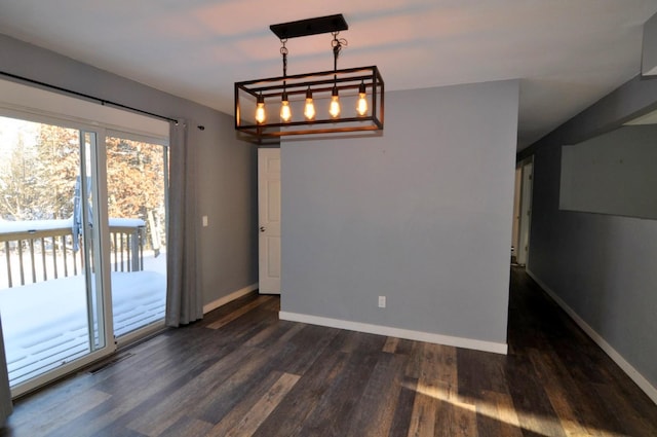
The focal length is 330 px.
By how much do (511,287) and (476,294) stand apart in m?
2.72

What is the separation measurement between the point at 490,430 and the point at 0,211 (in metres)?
3.67

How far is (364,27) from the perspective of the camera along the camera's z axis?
2.07m

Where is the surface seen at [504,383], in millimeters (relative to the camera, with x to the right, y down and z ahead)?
(1414, 1319, 2615)

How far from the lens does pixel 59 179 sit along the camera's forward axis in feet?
8.80

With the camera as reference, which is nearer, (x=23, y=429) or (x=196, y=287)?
(x=23, y=429)

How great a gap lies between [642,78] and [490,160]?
1.23m

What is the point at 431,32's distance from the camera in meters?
2.13

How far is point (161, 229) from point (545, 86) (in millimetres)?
4240

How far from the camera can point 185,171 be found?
3.55 meters

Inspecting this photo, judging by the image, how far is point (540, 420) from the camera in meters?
2.19

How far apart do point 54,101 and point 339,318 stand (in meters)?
3.22

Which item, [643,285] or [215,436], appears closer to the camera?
[215,436]

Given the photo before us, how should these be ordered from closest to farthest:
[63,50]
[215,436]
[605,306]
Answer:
1. [215,436]
2. [63,50]
3. [605,306]

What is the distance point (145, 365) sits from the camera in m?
2.85

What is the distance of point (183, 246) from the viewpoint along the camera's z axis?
3605 mm

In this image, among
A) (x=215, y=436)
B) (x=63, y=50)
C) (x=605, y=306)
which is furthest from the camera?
(x=605, y=306)

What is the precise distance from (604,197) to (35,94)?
5.62 m

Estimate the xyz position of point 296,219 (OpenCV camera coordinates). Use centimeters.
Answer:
(-38, 1, 383)

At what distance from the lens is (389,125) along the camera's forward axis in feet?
11.0

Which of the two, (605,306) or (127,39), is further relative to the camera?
(605,306)

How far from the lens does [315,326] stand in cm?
375

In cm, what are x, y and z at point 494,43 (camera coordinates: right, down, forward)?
(116, -122, 228)
